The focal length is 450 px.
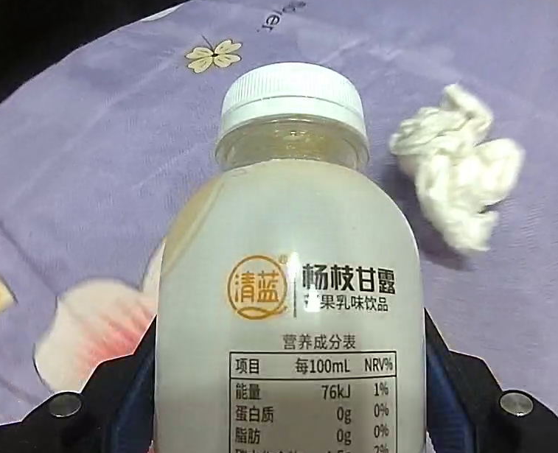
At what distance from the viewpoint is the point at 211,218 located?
89 millimetres

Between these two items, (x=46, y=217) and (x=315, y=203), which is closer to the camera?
(x=315, y=203)

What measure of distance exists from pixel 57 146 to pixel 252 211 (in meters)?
0.23

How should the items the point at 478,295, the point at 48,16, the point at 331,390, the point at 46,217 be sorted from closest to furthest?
1. the point at 331,390
2. the point at 478,295
3. the point at 46,217
4. the point at 48,16

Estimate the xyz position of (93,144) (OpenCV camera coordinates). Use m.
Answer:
(-0.114, -0.049, 0.258)

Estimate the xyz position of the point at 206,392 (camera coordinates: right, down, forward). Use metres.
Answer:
(-0.013, 0.029, 0.076)

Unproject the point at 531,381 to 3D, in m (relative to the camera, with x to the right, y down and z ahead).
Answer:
(0.102, 0.065, 0.156)

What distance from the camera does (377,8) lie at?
0.31 m

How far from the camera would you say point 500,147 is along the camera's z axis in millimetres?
189

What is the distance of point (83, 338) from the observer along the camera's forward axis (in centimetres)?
18.9

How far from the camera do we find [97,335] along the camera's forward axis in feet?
0.62

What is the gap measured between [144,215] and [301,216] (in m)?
0.16

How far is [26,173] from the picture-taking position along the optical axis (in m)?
0.25

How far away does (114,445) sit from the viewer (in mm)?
70

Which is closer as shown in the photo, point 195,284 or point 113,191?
point 195,284

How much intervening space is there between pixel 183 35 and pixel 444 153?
0.22 metres

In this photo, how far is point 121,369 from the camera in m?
0.09

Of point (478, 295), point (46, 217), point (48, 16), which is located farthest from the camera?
point (48, 16)

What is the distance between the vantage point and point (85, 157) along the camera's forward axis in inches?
9.98

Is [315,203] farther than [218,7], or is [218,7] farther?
[218,7]

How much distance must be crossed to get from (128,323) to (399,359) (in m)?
0.14

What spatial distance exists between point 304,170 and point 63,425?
68mm

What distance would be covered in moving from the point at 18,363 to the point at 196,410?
157mm
